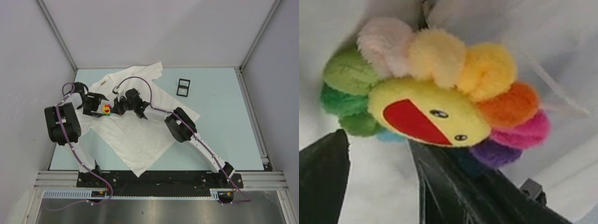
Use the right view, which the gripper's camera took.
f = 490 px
1. What is the length of the brooch at x=434, y=97 at its widest or tallest, whichever is longer, in centimeters? Just the number.
7.0
2. Give me the depth of the brooch at x=434, y=97. Answer in centimeters. Just the number.
13.9
